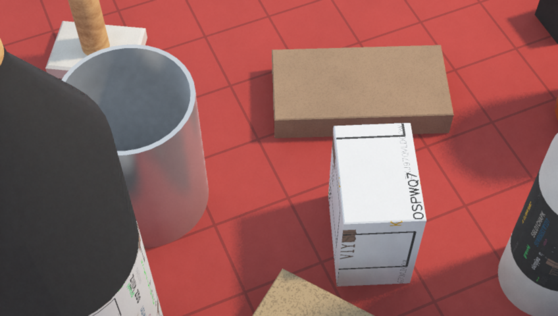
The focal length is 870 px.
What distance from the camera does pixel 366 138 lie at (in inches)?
21.63

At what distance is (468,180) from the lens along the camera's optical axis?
0.632 m

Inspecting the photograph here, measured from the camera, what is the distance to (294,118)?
635mm

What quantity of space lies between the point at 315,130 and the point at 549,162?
0.212 meters

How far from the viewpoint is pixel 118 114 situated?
1.991 ft

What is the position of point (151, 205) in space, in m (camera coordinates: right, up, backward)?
(-0.082, -0.030, -0.558)

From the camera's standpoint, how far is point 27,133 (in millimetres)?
324

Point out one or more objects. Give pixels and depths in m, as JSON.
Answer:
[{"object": "box", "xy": [359, 89], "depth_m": 0.649}]

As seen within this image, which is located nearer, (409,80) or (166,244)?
(166,244)

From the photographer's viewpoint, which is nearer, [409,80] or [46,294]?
[46,294]

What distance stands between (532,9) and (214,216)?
327mm

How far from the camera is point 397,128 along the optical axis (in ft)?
1.817

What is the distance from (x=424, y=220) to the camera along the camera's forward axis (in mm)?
516

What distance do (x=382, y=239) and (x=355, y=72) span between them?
0.559ft

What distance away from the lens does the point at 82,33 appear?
0.660 m

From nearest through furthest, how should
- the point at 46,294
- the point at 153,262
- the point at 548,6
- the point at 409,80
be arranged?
1. the point at 46,294
2. the point at 153,262
3. the point at 409,80
4. the point at 548,6

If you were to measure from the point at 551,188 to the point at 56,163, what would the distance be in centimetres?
27.4

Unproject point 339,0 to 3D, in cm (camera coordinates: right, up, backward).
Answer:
(5.1, 13.3, -73.5)
